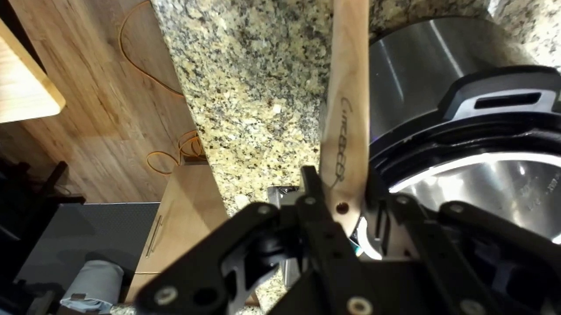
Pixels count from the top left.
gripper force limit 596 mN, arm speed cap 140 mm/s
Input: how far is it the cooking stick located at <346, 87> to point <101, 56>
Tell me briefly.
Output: Looks like 155.5 centimetres.
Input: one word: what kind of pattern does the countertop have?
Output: Speckled
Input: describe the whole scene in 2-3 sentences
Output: Wrist view of a kitchen, with the black gripper at the bottom holding a light wooden handle that has dark lettering and a hole near its end. A speckled stone counter runs through the middle, with a shiny metal pot with a black rim on the right. On the left, below the counter, there's a wood-look floor with an orange cord on it and a light wood cabinet.
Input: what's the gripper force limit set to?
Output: 596 mN
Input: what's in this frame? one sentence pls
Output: A black gripper holds a wooden utensil handle over a speckled granite counter, next to a metal pot with a black rim.
